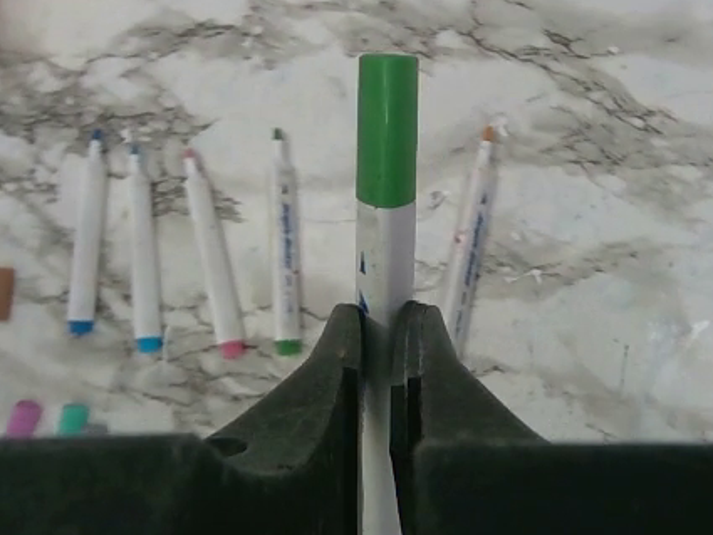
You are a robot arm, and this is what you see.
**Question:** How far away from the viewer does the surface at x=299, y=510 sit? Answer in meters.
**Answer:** 0.049 meters

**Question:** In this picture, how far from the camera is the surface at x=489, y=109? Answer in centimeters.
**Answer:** 30.0 centimeters

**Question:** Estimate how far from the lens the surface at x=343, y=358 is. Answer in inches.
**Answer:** 4.2 inches

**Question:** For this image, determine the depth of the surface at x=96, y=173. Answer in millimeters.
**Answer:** 375 millimeters

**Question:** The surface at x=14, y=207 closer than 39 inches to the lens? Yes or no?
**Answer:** Yes

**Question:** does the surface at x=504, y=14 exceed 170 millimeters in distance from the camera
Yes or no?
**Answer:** Yes

